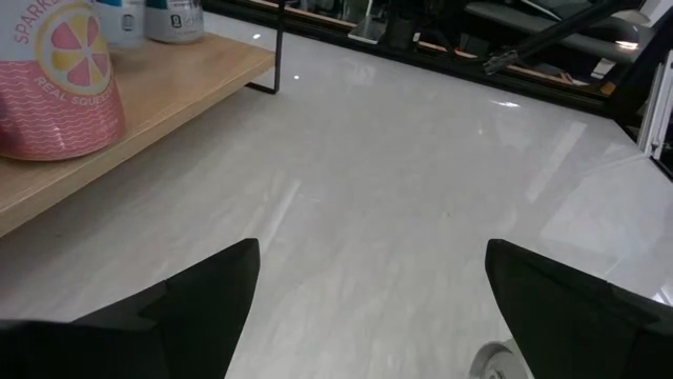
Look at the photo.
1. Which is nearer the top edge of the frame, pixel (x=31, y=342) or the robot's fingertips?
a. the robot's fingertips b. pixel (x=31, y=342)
a
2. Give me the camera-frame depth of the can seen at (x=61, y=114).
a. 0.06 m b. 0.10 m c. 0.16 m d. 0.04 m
c
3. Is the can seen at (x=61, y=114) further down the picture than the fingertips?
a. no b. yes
a
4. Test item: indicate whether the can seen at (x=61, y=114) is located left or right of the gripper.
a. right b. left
b
